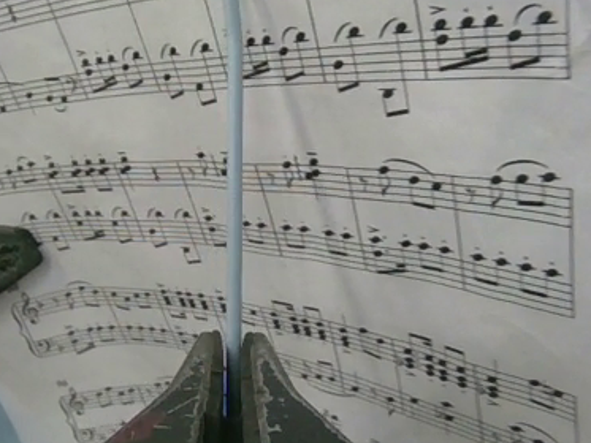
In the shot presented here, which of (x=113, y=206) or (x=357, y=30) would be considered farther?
(x=113, y=206)

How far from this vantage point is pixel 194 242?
0.176m

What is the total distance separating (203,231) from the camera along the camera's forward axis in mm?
173

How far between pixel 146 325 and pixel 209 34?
92 millimetres

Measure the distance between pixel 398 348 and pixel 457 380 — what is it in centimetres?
1.5

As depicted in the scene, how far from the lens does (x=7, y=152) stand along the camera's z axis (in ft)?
0.623

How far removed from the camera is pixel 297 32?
0.134 m

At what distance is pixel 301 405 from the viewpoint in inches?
3.98

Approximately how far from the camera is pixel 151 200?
0.579 ft

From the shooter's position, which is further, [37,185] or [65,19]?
[37,185]

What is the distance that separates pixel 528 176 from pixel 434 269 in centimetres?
2.8

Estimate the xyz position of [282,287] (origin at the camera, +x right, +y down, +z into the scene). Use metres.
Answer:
(-0.003, 0.016, 0.168)

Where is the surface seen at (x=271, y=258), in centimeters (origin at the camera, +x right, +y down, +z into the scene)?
(-0.6, 0.9, 16.6)

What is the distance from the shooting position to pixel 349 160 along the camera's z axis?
142mm

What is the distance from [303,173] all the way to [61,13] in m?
0.071

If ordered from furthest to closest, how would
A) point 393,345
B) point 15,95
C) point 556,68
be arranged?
1. point 15,95
2. point 393,345
3. point 556,68

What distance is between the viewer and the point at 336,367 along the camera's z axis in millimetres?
171

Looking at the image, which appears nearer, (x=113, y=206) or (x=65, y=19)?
(x=65, y=19)

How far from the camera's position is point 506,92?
0.120 meters

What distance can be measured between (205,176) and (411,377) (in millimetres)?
68

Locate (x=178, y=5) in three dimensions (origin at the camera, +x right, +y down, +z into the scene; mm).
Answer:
(-25, -46, 147)

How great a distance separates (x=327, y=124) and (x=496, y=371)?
62 mm

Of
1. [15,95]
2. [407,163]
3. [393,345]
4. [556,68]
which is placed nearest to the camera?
[556,68]
